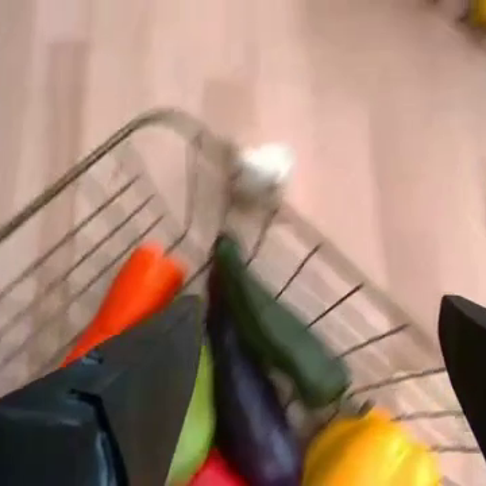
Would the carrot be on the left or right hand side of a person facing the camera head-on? Right
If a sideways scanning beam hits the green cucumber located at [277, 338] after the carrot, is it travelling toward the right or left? Right
